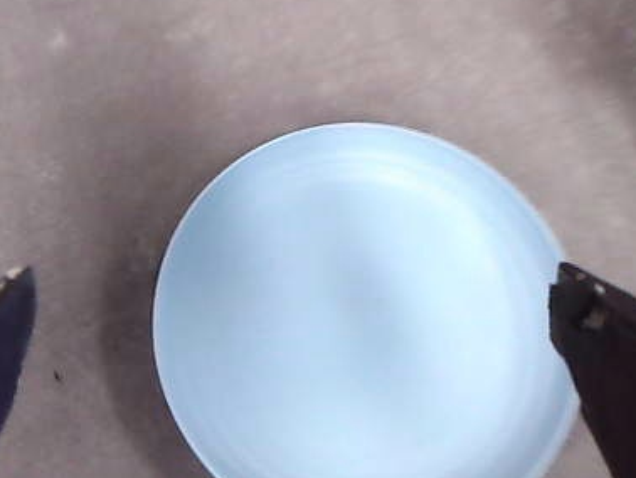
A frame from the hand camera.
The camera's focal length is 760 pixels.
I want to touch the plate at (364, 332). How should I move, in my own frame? 3.4 cm right; 14.9 cm down; 20.2 cm forward
